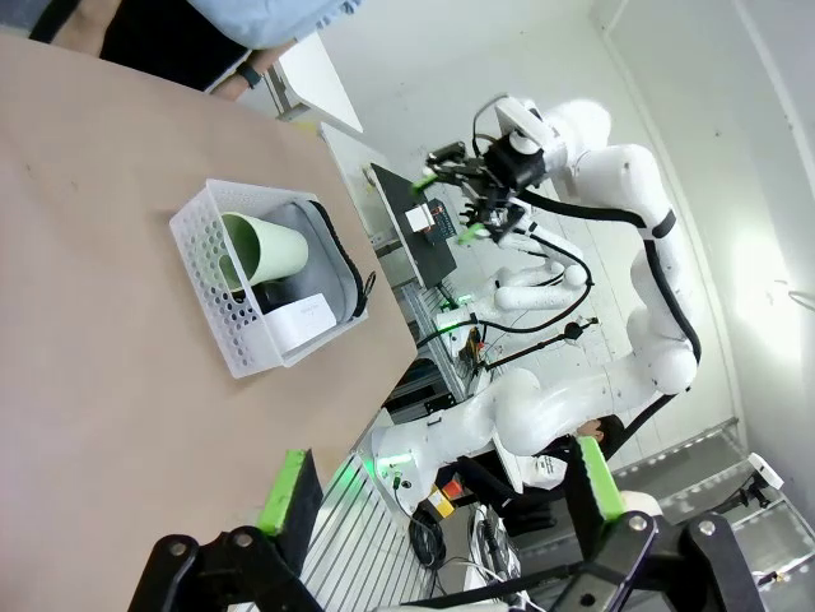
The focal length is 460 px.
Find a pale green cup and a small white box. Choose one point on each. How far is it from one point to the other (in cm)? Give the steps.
Pale green cup: pixel (273, 251), depth ≈ 51.4 cm
Small white box: pixel (298, 321), depth ≈ 51.3 cm
Difference in the image plane ≈ 8.6 cm
Depth difference = 51.4 - 51.3 = 0.1 cm
Straight-line distance = √(difference in the image plane² + depth difference²) = √(8.6² + 0.1²) = 8.6 cm
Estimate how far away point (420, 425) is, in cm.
99.1
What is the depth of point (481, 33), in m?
2.916
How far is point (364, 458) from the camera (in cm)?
94.8
